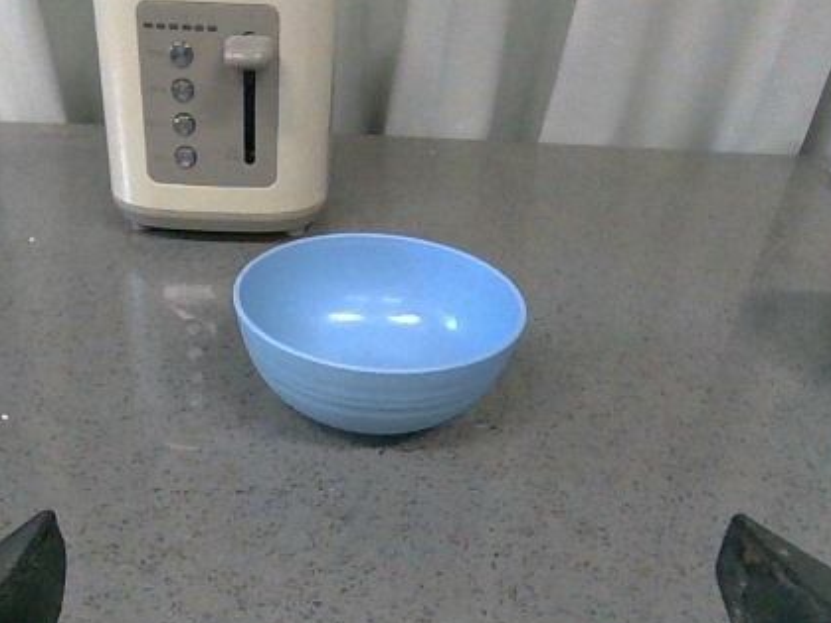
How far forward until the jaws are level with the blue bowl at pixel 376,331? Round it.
Close to 30 centimeters.
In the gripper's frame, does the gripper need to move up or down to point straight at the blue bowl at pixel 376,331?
It's down.
